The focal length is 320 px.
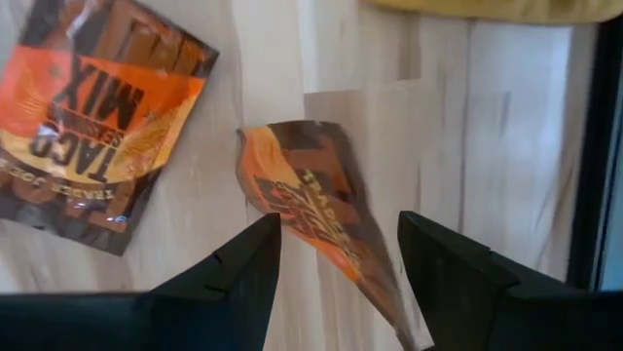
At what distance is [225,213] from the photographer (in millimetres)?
194

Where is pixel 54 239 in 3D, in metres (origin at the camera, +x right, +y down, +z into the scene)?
(-0.136, 0.034, 0.166)

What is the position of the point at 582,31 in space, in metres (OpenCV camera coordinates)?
(0.231, -0.121, 0.265)

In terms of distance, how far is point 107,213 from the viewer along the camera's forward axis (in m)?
0.166

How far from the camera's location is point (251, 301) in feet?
0.236

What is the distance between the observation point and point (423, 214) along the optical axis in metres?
0.247

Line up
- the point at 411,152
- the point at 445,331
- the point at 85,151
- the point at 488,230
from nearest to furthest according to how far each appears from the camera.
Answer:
the point at 445,331 < the point at 85,151 < the point at 411,152 < the point at 488,230

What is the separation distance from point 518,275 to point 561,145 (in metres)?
0.295

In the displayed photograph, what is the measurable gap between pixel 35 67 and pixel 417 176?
0.759 ft

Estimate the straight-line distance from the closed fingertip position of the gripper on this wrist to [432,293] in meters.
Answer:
0.037

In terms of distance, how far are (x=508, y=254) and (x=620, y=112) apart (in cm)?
15.9

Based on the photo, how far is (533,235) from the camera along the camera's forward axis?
0.298m

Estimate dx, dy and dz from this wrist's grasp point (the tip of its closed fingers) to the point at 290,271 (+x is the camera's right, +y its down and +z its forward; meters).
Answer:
(-0.024, 0.048, 0.108)

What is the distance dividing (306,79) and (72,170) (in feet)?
0.441

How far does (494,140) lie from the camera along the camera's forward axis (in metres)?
0.257

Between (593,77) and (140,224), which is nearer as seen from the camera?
(140,224)

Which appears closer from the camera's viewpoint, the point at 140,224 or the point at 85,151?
the point at 85,151

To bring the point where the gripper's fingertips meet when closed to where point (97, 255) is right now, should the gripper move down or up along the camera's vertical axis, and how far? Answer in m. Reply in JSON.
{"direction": "down", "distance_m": 0.027}

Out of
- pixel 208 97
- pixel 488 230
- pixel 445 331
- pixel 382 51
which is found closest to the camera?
pixel 445 331

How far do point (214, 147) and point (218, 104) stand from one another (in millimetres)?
25

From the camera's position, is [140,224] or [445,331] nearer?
[445,331]

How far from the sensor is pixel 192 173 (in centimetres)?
18.3

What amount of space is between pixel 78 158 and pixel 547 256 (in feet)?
1.301

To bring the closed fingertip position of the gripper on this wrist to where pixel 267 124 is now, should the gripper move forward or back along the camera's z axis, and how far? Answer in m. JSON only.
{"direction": "forward", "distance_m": 0.082}

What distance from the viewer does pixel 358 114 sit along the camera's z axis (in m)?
0.211

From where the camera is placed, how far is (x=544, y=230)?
0.991 ft

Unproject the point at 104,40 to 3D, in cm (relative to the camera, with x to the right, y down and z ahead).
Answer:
(-9.3, -6.1, 14.1)
